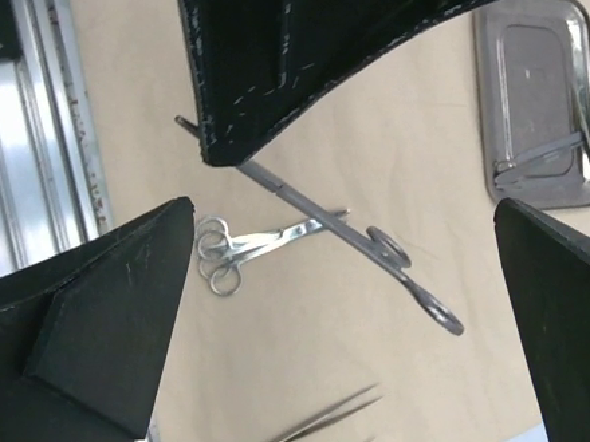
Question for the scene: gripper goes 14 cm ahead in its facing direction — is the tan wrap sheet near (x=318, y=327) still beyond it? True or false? False.
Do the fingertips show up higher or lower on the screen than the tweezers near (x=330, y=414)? Higher.
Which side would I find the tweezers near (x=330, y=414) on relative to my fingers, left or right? left
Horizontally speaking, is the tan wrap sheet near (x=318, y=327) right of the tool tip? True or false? False.
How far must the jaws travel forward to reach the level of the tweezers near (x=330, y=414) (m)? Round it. 0.03
